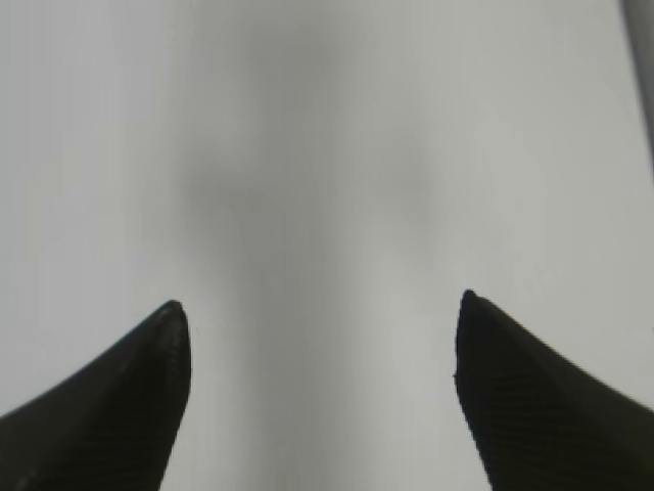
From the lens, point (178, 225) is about 23.9 cm away.
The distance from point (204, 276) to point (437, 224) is 11.9 cm.
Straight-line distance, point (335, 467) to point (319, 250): 10.7 cm.
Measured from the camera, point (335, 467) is 24.9 cm away.
